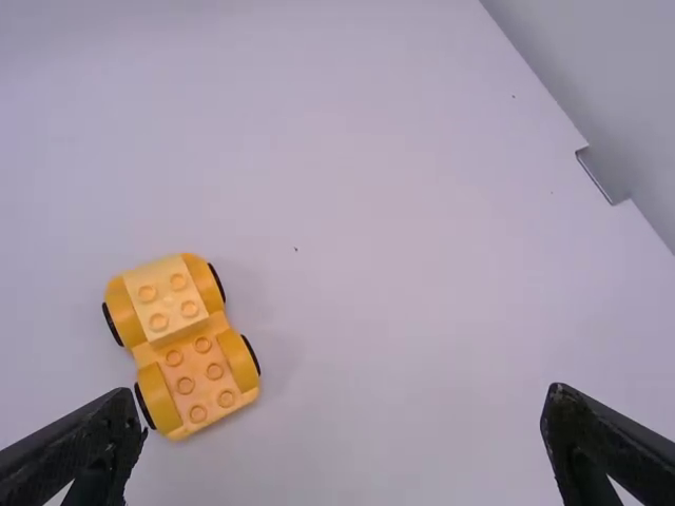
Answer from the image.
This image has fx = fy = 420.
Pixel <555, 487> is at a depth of 26.7 centimeters.
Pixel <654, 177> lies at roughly 40.3 centimeters from the camera.
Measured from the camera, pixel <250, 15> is 36.2 centimeters away.
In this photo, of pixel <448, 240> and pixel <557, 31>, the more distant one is pixel <557, 31>.
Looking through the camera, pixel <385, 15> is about 41.3 centimeters away.
